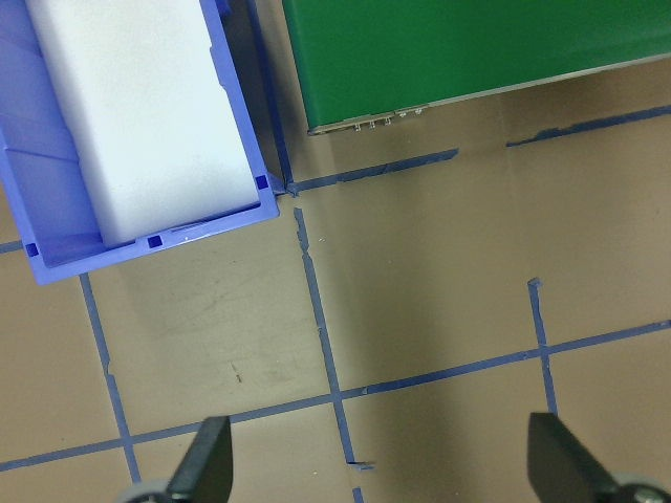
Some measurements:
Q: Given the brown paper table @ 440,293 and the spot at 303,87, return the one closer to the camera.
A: The nearer one is the spot at 303,87.
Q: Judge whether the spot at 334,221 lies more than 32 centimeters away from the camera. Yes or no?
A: yes
